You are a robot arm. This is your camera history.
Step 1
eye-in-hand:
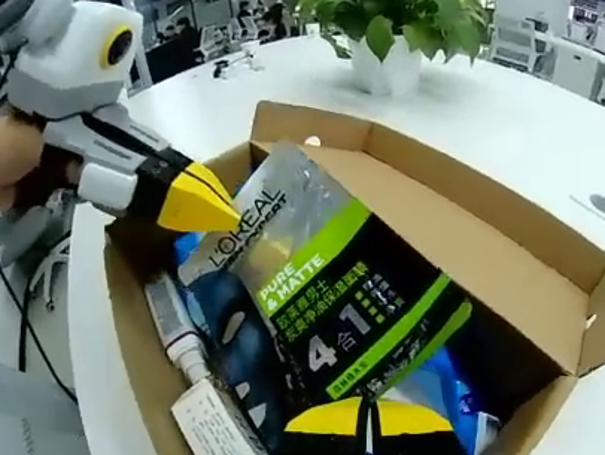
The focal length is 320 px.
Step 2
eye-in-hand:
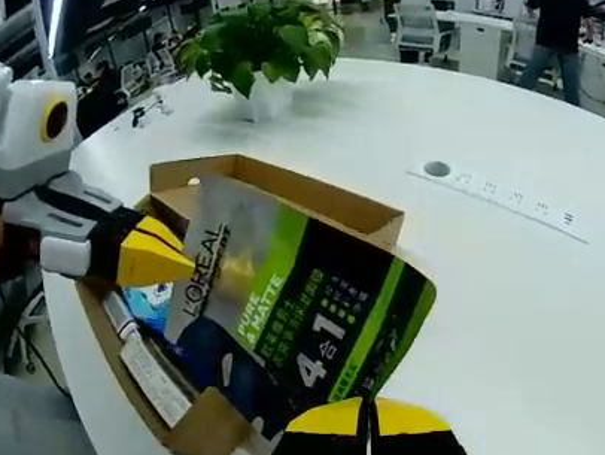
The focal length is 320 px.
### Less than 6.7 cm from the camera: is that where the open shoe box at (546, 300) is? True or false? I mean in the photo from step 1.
false

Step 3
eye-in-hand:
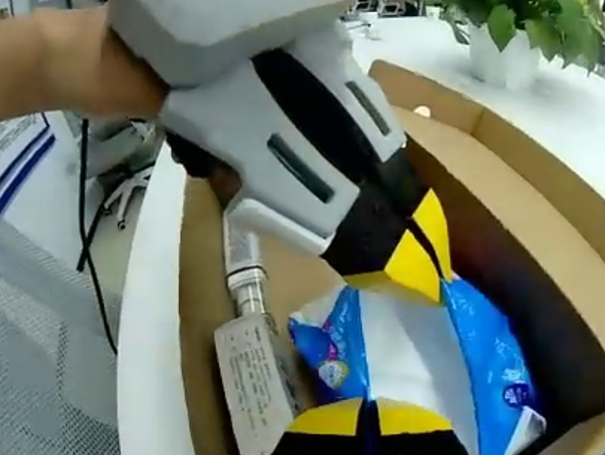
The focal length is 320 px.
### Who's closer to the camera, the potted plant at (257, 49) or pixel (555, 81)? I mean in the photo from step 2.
the potted plant at (257, 49)

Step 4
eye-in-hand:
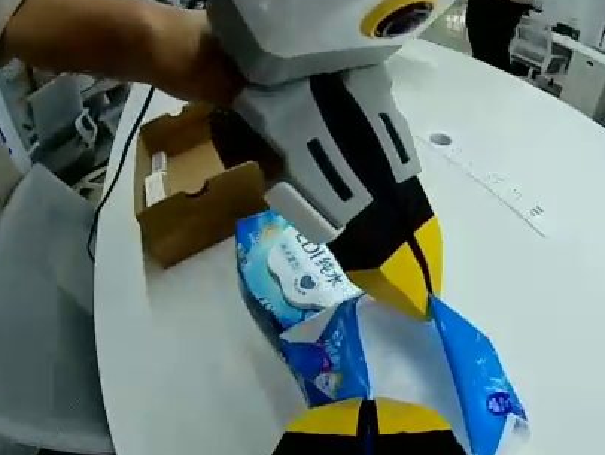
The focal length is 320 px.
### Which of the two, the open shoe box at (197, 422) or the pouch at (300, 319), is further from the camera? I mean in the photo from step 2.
the open shoe box

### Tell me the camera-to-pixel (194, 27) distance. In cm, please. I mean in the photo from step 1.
488.7 cm

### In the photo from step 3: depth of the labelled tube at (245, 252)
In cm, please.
23.2 cm

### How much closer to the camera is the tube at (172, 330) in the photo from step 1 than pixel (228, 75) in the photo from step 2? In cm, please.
39.5 cm

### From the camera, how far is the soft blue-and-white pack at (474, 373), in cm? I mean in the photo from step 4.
11.7 cm

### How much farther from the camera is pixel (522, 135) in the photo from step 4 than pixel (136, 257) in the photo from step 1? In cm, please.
24.5 cm

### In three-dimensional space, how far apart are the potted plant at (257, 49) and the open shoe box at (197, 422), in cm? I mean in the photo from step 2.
63.6 cm

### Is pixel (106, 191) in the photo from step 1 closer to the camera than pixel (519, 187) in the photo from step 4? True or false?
true

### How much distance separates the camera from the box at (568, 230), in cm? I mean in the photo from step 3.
18.7 cm

